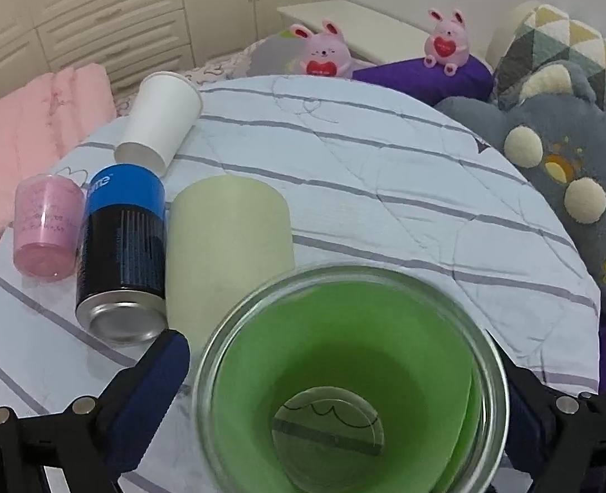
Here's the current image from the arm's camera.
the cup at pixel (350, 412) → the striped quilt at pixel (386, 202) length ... 162mm
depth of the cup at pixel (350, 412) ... 175mm
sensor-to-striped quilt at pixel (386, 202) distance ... 266mm
